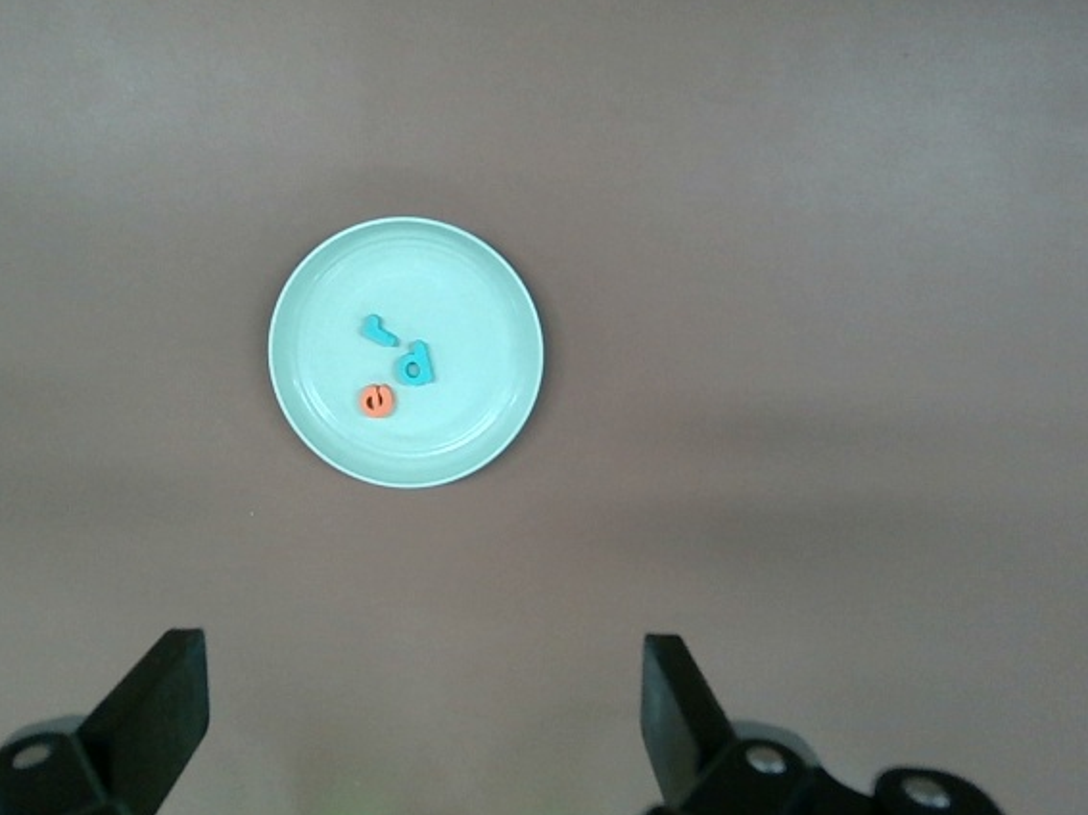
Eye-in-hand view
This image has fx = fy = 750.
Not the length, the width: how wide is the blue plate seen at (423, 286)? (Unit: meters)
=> 0.198 meters.
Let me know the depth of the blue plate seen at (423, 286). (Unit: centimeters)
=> 54.6 centimeters.
